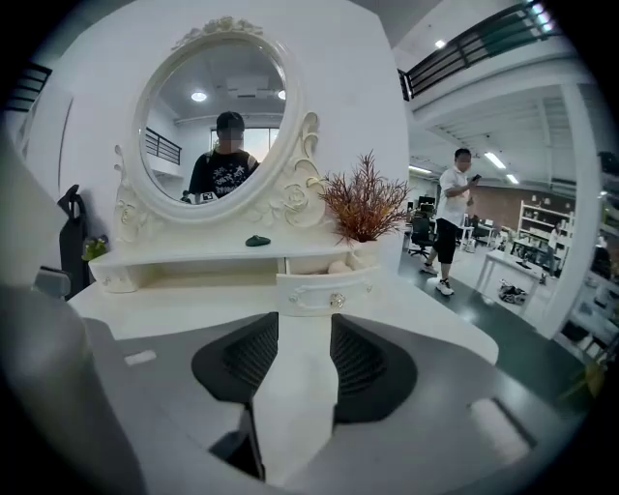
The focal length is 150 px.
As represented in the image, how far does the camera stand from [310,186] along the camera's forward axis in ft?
1.164

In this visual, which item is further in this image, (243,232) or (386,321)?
(243,232)

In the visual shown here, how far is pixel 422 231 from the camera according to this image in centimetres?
299.0

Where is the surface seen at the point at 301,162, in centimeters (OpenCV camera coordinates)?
(-2.1, -20.0, 33.2)

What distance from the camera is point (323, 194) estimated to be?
0.363m

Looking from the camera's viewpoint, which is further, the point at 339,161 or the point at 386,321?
the point at 339,161

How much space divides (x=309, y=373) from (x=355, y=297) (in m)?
0.136

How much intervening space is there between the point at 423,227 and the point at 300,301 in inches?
153.48

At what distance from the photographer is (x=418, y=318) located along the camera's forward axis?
0.200m

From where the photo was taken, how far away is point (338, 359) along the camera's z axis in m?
0.087

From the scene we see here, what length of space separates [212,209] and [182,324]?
0.836ft

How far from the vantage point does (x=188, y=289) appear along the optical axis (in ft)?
0.898

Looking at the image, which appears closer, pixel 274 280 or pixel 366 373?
pixel 366 373

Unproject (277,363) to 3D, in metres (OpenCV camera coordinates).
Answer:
(-0.040, 0.146, 0.147)

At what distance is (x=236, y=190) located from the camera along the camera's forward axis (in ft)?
1.025

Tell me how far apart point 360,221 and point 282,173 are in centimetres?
21.8

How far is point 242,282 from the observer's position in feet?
1.047

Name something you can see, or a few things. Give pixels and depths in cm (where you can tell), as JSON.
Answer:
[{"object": "drawer", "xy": [324, 291], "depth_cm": 21.3}, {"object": "desk", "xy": [175, 310]}]
